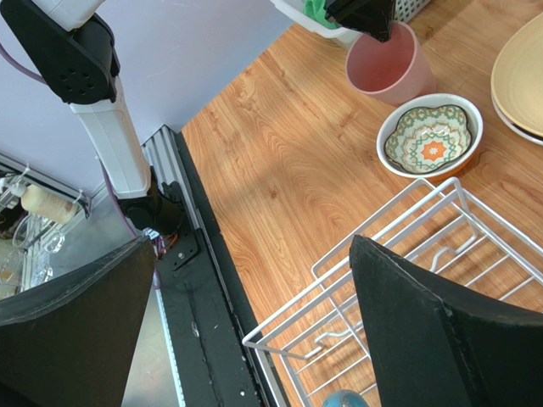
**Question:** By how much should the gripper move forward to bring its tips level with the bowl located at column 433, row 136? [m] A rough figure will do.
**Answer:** 0.28 m

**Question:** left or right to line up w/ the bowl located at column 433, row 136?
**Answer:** right

